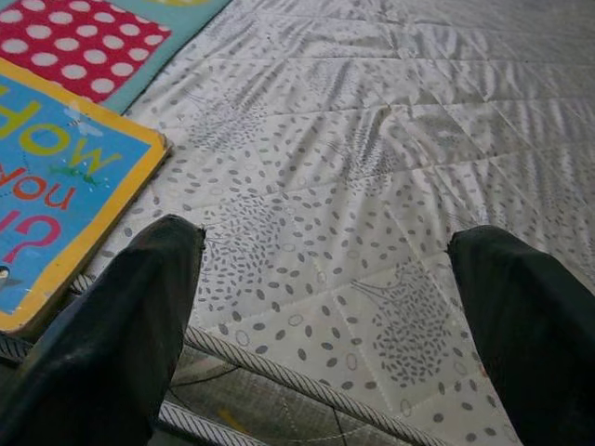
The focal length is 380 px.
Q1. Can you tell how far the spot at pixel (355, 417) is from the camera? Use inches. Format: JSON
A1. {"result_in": 9.7}

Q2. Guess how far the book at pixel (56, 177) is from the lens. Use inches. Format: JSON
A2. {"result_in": 10.4}

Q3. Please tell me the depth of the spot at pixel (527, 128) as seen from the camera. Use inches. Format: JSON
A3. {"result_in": 20.8}

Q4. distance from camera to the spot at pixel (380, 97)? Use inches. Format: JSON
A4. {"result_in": 18.1}

